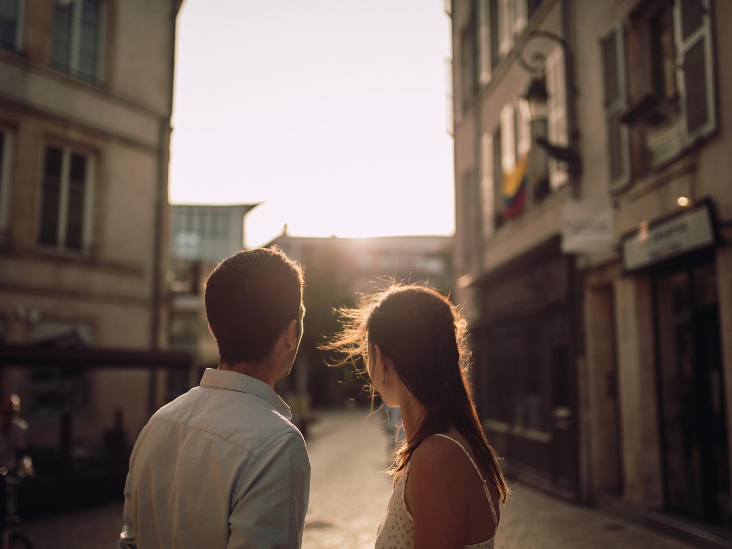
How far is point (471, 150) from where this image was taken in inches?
679

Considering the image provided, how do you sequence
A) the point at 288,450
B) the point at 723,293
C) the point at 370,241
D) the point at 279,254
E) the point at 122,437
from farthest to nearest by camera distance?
the point at 370,241
the point at 122,437
the point at 723,293
the point at 279,254
the point at 288,450

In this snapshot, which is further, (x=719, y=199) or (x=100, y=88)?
(x=100, y=88)

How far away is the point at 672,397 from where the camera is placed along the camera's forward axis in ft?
28.5

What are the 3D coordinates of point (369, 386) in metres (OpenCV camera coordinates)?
(0.01, 0.42, 2.70)

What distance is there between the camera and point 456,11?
18928 mm

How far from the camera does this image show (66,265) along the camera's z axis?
1526 centimetres

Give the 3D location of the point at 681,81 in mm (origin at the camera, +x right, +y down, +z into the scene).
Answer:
(3551, -2175, 8116)

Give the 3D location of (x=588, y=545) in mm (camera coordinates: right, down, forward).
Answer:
(2310, 2821, 7488)

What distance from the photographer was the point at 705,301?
26.1 feet

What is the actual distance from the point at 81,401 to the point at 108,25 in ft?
28.7

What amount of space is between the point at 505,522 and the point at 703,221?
432cm

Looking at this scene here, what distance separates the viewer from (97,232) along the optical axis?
1605 cm

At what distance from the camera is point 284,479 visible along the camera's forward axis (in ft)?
5.26

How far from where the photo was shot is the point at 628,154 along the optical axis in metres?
9.29

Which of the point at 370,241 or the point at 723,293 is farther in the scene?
the point at 370,241

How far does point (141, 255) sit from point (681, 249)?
506 inches

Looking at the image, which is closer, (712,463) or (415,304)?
(415,304)

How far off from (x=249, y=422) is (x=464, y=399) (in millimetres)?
693

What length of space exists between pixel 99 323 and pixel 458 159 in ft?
31.5

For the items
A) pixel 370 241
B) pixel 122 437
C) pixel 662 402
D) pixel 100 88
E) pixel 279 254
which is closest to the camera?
pixel 279 254

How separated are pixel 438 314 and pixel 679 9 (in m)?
7.35

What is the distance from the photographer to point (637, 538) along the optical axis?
7.87 meters
